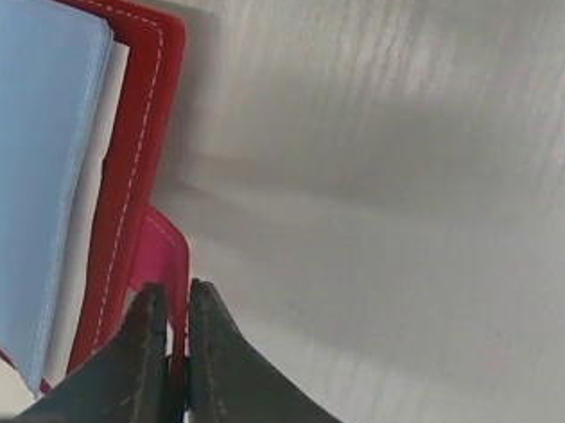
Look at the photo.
- i need the depth for the surface at (456,285)
[A] 560 mm
[B] 303 mm
[C] 164 mm
- C
- Figure out the depth difference between the surface at (268,92) and the closer surface at (300,420)
[A] 86 mm
[B] 172 mm
- A
- Is the surface at (537,366) less than 300 mm out from the lens?
[A] Yes
[B] No
- A
